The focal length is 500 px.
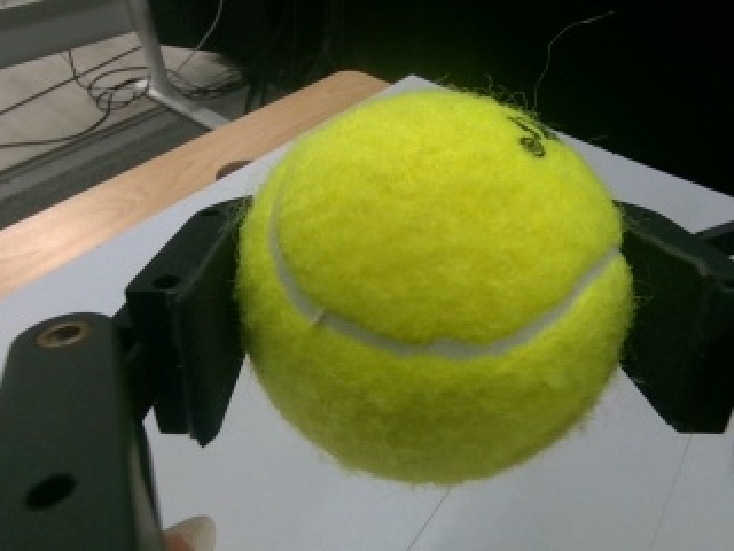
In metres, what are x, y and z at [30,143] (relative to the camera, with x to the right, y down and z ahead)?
(-1.132, -0.446, 1.722)

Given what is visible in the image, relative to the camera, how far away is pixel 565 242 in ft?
0.253

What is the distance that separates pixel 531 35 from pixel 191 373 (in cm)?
115.6

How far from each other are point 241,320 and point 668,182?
480 mm

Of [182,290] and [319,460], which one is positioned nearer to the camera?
[182,290]

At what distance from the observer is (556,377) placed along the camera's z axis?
0.076 metres

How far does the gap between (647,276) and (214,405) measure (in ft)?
0.266

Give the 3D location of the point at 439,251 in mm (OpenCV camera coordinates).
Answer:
(11, -4, 74)

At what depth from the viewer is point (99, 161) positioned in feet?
5.426

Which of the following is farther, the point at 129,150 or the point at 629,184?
the point at 129,150

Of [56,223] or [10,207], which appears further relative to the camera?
[10,207]

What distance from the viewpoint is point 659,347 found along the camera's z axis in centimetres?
8.6

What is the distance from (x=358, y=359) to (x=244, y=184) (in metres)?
0.383

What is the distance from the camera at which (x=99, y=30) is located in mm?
1674

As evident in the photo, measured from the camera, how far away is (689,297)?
3.09 inches

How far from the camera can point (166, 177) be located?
0.475 meters

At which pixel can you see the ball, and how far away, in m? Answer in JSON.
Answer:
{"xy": [432, 285], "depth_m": 0.074}

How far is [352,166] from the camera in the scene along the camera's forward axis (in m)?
0.079
